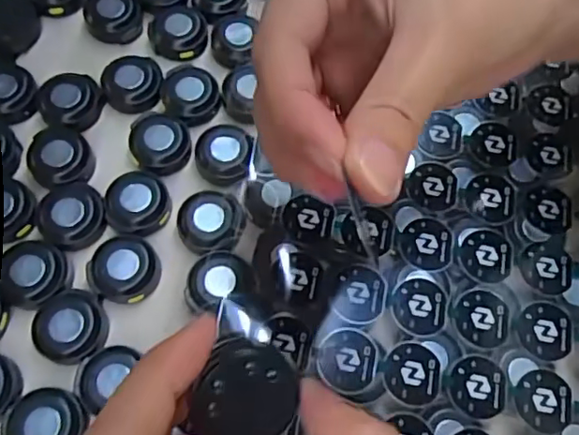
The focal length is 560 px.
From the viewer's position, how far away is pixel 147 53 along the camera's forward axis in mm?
304

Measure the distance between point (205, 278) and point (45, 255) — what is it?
0.072 meters

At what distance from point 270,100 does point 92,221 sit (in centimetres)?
13.9

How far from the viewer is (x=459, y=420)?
8.91 inches

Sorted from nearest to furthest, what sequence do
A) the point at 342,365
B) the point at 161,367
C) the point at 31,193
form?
the point at 161,367 → the point at 342,365 → the point at 31,193

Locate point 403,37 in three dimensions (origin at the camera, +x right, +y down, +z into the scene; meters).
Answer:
(0.031, -0.049, 0.153)

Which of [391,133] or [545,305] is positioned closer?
[391,133]

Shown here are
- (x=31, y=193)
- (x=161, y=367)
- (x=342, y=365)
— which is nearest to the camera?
(x=161, y=367)

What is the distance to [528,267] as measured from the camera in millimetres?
252

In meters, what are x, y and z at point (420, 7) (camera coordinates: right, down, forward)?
(0.036, -0.058, 0.154)

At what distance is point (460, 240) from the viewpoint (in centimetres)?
25.5

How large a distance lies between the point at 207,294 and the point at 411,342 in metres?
0.089

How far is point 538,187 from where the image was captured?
26.7cm

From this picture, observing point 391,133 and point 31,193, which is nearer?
point 391,133

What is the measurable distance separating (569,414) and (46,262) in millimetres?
230

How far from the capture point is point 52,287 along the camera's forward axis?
0.240 meters

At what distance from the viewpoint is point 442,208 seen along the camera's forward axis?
0.857 feet

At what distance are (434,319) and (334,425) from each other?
0.114m

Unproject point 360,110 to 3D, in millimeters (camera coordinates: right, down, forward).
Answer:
(18, -28, 146)

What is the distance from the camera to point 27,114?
10.91 inches

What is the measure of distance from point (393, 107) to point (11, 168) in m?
0.198

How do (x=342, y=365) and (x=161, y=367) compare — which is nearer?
(x=161, y=367)

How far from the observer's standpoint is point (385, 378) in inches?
9.10
